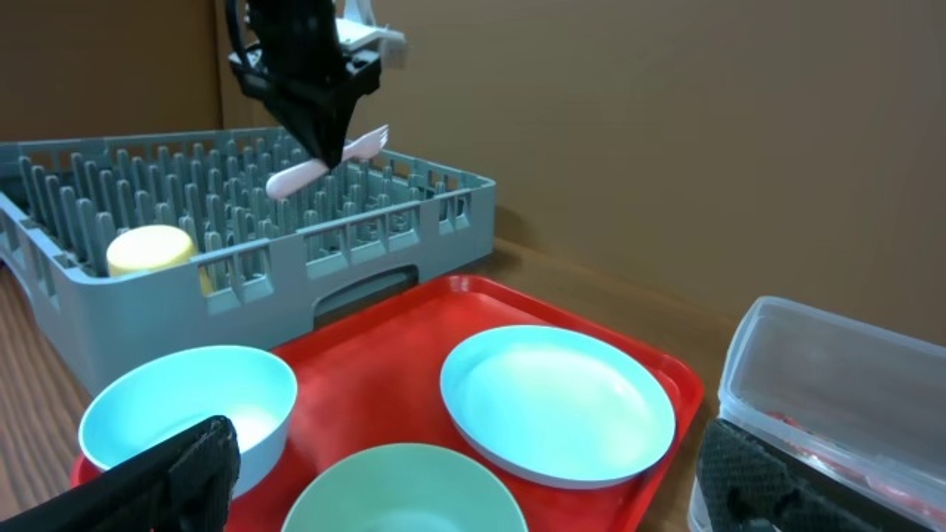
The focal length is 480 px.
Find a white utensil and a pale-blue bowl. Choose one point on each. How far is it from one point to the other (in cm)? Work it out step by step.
White utensil: pixel (297, 176), depth ~ 42.8 cm
Pale-blue bowl: pixel (559, 407), depth ~ 38.8 cm
Difference in the image plane ~ 29.8 cm
Depth difference = 42.8 - 38.8 = 4.0 cm
Total distance = sqrt(difference in the image plane**2 + depth difference**2) = sqrt(29.8**2 + 4.0**2) = 30.1 cm
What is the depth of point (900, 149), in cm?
44.4
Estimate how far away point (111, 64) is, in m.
0.79
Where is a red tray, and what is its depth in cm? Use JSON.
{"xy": [365, 362], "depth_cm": 42.2}
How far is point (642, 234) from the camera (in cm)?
61.4
